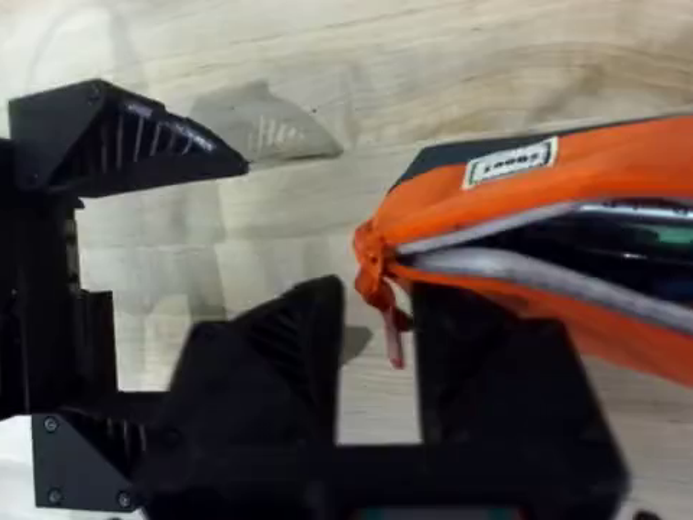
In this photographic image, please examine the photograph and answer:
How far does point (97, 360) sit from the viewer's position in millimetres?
271

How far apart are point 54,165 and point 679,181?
0.237m

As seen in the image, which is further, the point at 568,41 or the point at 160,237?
the point at 160,237

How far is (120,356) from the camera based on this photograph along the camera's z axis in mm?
394

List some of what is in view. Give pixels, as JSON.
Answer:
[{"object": "pens", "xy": [685, 233]}]

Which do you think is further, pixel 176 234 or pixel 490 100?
pixel 176 234

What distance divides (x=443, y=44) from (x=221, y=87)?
13.7 cm

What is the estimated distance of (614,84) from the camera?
0.220 meters

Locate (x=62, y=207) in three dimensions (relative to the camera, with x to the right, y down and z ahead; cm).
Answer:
(-13.5, -2.5, 25.9)

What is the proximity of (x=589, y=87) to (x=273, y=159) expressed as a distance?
17.0cm

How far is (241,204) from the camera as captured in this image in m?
0.322

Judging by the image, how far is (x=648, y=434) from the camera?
0.236m

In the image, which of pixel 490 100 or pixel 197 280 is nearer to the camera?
pixel 490 100

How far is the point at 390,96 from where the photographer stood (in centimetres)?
26.8

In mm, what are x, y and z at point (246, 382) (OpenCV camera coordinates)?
(-23, 28, 125)

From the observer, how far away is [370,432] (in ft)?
1.003

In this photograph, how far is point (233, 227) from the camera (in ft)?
1.077

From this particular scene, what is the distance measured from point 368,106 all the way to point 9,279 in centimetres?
18.3
